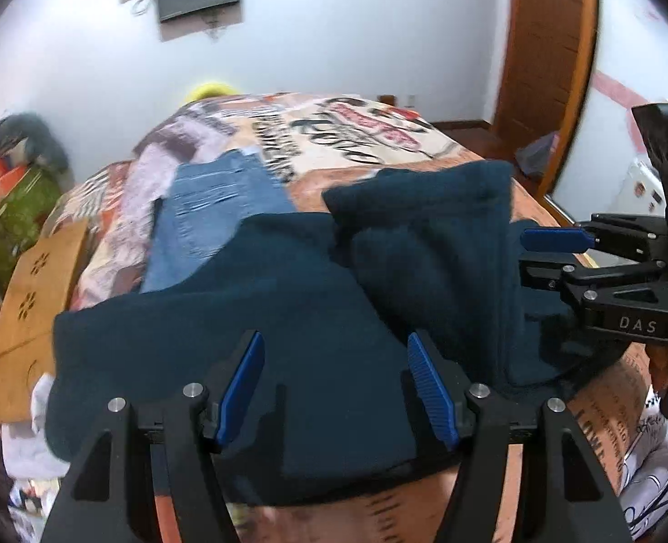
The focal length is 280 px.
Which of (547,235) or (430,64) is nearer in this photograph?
(547,235)

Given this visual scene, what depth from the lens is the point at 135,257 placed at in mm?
398

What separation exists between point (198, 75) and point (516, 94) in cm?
217.1

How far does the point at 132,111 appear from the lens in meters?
0.966

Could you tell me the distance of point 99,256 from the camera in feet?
1.325

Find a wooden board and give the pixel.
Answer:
[35,299]

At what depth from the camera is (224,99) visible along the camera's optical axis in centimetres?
60.0

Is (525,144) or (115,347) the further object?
(525,144)

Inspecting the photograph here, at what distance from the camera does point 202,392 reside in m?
0.068

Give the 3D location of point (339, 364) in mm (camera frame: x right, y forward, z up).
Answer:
(3, 155, -53)

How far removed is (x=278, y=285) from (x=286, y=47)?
58.16 inches

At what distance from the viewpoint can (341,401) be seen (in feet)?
0.444

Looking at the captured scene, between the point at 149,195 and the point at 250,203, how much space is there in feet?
0.913

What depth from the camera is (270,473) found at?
0.107 metres

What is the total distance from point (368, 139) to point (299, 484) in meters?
0.542

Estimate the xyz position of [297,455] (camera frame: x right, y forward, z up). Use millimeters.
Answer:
(-18, 113, -89)

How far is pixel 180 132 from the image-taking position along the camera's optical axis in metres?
0.532

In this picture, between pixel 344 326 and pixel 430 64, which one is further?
pixel 430 64

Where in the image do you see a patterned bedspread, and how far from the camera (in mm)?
[371, 144], 488 mm
